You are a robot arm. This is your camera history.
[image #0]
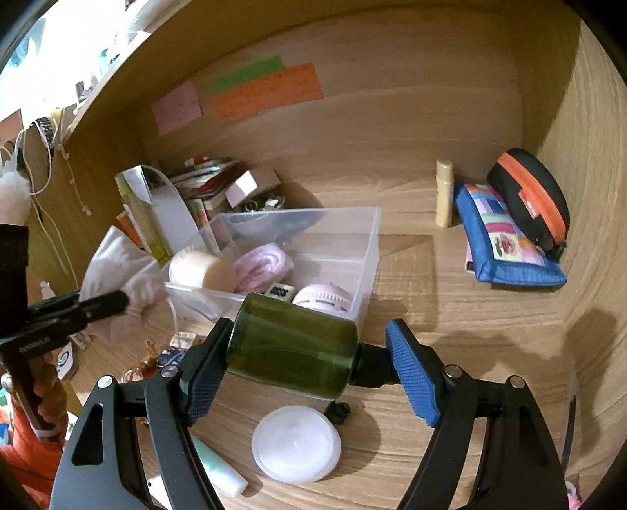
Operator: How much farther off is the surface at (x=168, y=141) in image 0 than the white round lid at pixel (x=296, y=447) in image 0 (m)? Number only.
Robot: 0.303
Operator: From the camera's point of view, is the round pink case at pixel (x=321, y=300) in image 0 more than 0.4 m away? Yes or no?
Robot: No
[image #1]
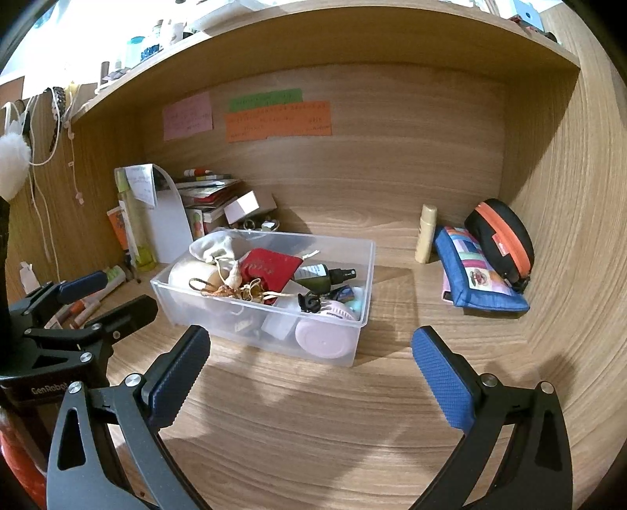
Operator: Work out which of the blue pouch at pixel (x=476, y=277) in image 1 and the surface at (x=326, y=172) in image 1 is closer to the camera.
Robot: blue pouch at pixel (x=476, y=277) in image 1
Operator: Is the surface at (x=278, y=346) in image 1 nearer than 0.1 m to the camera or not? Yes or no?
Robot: No
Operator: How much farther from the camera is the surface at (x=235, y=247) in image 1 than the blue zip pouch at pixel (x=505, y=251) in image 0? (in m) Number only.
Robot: 0.101
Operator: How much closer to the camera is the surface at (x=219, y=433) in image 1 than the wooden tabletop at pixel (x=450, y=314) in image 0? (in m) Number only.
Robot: 0.047
